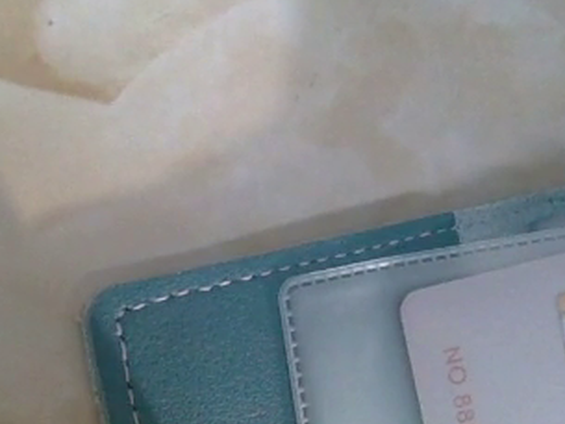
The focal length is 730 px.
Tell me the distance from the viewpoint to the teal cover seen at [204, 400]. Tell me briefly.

The camera is separated from the teal cover seen at [204, 400] by 93mm.

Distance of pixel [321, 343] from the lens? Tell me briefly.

From where the picture was taken, pixel [321, 343] is about 101mm away.

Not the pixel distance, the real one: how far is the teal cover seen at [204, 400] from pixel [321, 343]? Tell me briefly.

Measured point to point, the teal cover seen at [204, 400] and pixel [321, 343] are 19mm apart.

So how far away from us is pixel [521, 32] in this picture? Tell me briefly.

Looking through the camera, pixel [521, 32] is about 132mm away.

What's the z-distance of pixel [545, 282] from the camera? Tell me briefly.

Pixel [545, 282] sits 109mm from the camera.

